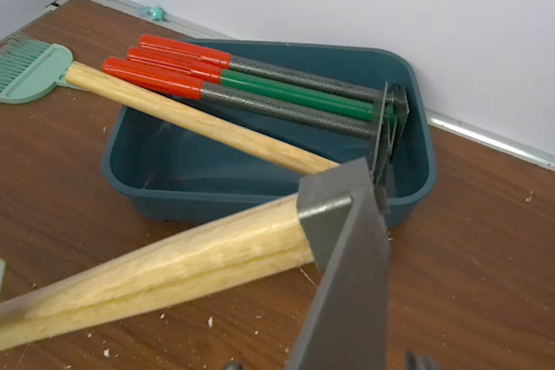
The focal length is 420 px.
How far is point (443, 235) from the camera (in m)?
0.482
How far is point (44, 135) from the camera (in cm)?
56.9
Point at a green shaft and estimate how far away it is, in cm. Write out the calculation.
Pixel: (258, 85)
Edge pixels: (220, 76), (372, 113)
Size in pixels = sqrt((372 - 220)^2 + (113 - 76)^2) = 156 px
Real size: about 20.2 cm
Depth = focal length * real size / size in pixels = 420 * 20.2 / 156 = 54.4 cm
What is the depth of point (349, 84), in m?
0.576
